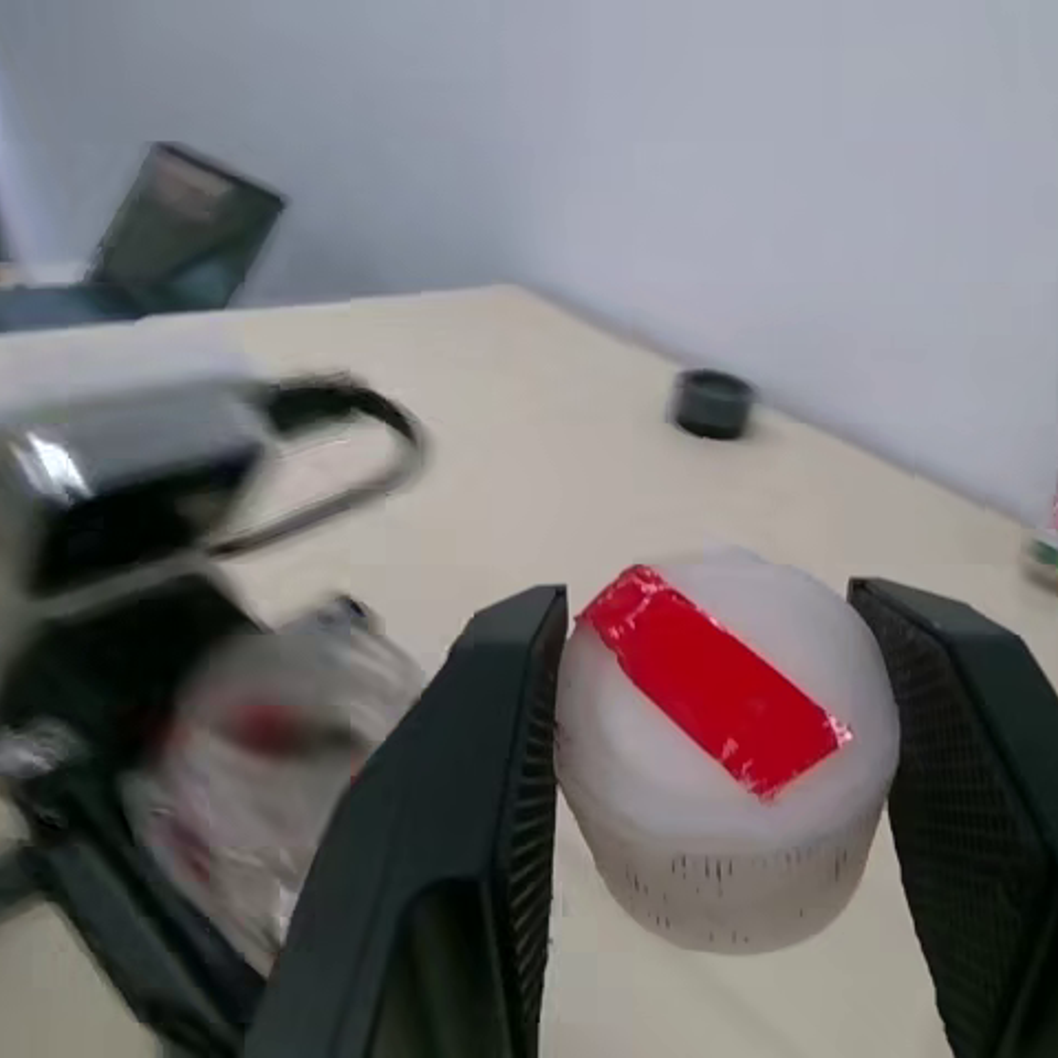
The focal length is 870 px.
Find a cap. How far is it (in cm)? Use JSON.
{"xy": [724, 739], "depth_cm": 8.2}
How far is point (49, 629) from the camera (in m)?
0.163
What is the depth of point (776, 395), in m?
0.778
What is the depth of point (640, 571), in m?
0.095
